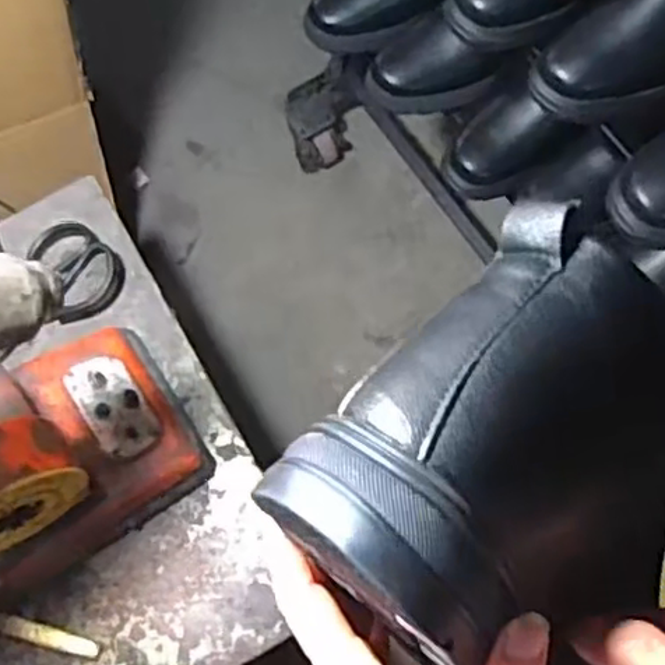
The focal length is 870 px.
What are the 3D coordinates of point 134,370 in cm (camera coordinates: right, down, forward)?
(-19.9, 3.9, 87.1)

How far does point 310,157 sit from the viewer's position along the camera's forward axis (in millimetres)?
1358

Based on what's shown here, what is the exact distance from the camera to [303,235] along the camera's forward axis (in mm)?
1385

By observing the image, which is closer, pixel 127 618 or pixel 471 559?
pixel 471 559

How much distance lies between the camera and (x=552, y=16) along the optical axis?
2.553ft

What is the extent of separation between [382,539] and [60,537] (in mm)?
659

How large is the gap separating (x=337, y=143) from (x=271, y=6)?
1.000 ft

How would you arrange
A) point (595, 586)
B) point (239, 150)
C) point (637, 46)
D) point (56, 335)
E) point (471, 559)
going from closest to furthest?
point (471, 559) → point (595, 586) → point (637, 46) → point (56, 335) → point (239, 150)

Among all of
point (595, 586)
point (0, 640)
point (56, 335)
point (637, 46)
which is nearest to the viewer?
point (595, 586)

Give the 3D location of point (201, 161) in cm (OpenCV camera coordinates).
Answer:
(-21.1, -27.5, 140.8)

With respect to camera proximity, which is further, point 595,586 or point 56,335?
point 56,335

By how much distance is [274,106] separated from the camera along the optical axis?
4.666 ft

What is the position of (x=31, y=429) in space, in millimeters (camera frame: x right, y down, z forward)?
(-247, 80, 707)

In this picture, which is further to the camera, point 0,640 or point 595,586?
point 0,640

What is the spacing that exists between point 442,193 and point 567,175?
0.34 m

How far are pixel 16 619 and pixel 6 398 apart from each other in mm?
245

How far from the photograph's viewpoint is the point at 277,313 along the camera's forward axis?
1.37m

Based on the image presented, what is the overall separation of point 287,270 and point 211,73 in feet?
1.20

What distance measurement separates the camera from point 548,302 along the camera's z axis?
0.905ft

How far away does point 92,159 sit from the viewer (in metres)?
1.09

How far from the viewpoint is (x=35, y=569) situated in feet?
2.72

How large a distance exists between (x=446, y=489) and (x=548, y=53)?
0.61 meters

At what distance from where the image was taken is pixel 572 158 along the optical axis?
94.7cm
